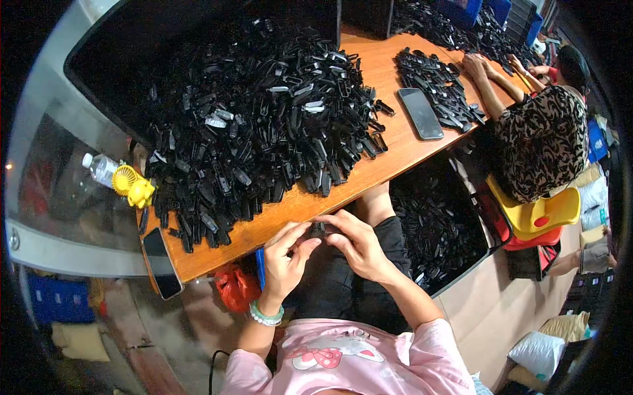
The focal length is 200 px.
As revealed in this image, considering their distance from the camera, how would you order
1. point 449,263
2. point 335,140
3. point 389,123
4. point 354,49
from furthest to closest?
point 449,263, point 354,49, point 389,123, point 335,140

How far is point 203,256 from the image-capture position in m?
0.38

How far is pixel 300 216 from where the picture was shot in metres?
0.39

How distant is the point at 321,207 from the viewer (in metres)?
0.39

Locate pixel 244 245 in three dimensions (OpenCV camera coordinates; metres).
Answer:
(-0.137, 0.098, 0.380)

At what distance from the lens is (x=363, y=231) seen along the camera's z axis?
26.4cm

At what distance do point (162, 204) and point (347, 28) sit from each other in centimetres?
82.1

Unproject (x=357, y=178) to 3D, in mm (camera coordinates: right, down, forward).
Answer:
(88, -35, 398)

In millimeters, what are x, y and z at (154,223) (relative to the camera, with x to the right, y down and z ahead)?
(-406, 70, 395)

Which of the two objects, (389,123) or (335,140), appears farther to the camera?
(389,123)

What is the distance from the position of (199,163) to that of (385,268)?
39.3cm

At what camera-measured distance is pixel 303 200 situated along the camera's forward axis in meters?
0.40

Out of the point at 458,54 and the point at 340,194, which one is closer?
the point at 340,194

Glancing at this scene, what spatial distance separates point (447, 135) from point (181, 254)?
70.6cm

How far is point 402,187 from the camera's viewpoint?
772mm

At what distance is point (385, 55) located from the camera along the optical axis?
52.3cm

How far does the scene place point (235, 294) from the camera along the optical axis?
0.79 metres

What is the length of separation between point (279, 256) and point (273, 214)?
0.14 m

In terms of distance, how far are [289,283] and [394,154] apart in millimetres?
334

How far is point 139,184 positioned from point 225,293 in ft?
2.18

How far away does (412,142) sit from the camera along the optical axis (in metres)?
0.42

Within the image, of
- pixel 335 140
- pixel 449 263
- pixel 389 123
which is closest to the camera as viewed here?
pixel 335 140
